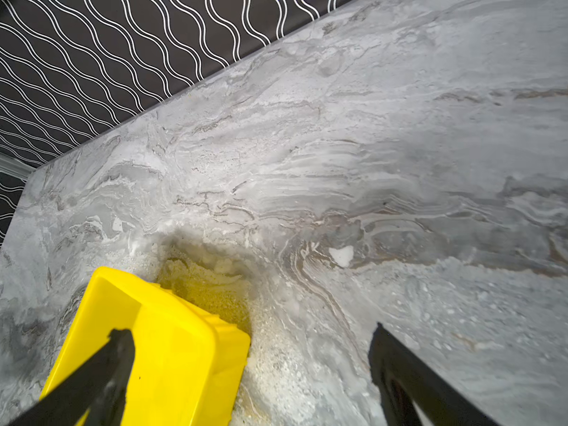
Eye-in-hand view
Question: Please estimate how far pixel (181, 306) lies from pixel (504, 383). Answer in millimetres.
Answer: Roughly 225 mm in a straight line.

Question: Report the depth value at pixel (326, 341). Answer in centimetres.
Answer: Approximately 20.9 cm.

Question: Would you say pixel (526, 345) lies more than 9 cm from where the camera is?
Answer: yes

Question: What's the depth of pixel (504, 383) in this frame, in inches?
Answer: Close to 6.7 in.

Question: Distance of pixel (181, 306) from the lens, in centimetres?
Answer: Estimated at 19.0 cm.

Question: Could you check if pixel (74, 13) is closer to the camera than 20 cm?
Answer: no

